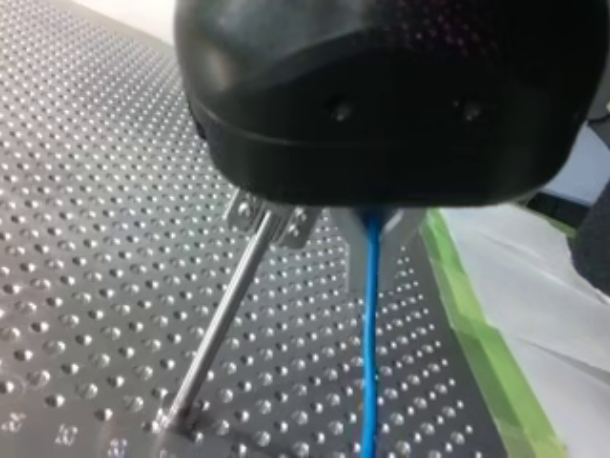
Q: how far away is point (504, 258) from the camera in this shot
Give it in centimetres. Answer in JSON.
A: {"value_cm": 66.1}
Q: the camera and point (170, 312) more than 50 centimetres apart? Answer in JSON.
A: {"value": false}
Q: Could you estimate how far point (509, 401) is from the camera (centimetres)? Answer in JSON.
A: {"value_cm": 38.5}
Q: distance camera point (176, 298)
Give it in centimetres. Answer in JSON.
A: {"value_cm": 33.1}
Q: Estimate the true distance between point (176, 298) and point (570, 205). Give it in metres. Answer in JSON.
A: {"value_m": 0.799}
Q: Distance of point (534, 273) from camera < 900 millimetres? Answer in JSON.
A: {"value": true}
